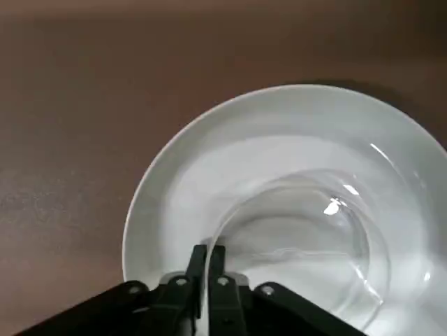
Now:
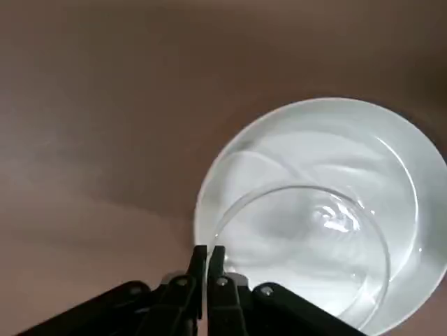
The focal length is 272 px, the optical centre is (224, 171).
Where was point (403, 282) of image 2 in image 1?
[421, 305]
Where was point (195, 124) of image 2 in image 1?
[107, 163]
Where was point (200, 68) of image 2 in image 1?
[94, 92]
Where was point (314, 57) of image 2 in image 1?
[232, 42]
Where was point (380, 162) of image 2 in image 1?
[353, 157]
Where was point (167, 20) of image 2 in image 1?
[37, 42]
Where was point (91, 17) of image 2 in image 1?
out of view
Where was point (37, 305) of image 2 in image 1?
out of view
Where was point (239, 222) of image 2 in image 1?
hidden
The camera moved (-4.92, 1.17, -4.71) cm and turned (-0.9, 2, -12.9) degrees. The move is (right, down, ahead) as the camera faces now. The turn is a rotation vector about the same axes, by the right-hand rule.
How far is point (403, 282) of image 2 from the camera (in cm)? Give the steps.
Same point in image 1: (421, 305)
Lens distortion: small
Corrected for the turn = (421, 305) rotated by (0.9, -2, 12.9) degrees = (372, 335)
Shift in y = 335 - 282 = 53 px
Pixels from centre = 335 - 171 = 164 px
Depth = (focal length * move down - pixels from centre * move ahead) / shift = (272 * 1.17 - 164 * (-4.71)) / 53 = (318.24 - (-772.44)) / 53 = 1090.68 / 53 = 20.6 cm
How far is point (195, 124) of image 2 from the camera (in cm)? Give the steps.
Same point in image 1: (107, 163)
Lens distortion: small
Corrected for the turn = (107, 163) rotated by (0.9, -2, 12.9) degrees = (101, 131)
Shift in x = 101 - 195 = -94 px
Pixels from centre = 101 - 224 = -123 px
Depth = (focal length * move right - pixels from centre * move ahead) / shift = (272 * (-4.92) - (-123) * (-4.71)) / (-94) = (-1338.24 - 579.33) / (-94) = -1917.57 / (-94) = 20.4 cm
